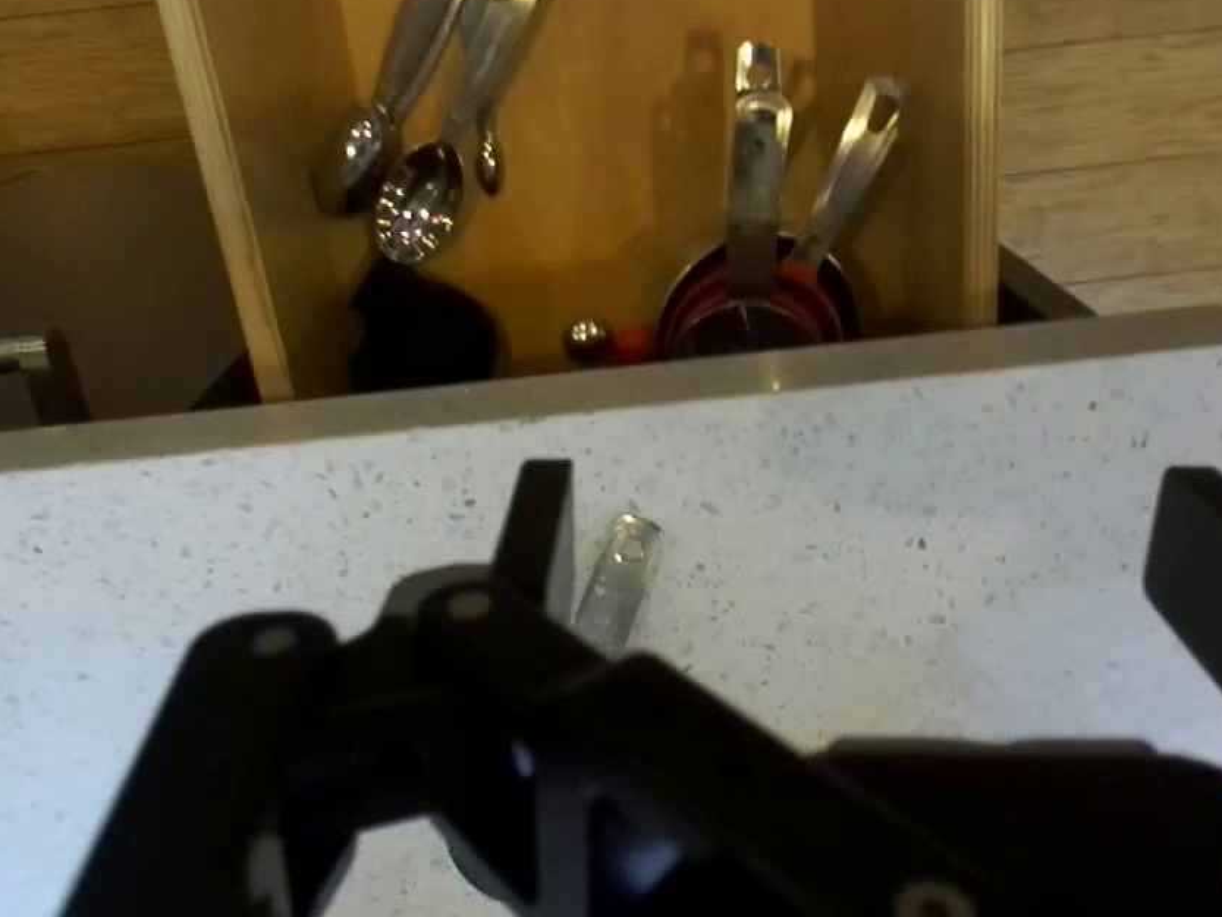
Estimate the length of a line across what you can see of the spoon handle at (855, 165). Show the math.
Actual size ≈ 7.6 cm
Edges: (810, 268), (894, 79)
Size in the image = √((894 - 810)² + (268 - 79)²) = 207 px
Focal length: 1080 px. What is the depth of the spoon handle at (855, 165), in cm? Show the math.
Depth = focal length × actual size / size in the image = 1080 × 7.6 / 207 = 39.7 cm
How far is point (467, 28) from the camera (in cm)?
41.6
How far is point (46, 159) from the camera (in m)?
1.215
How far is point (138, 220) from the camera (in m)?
0.758
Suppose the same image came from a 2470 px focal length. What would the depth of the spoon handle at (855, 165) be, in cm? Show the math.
Depth = focal length × actual size / size in the image = 2470 × 7.6 / 207 = 90.7 cm
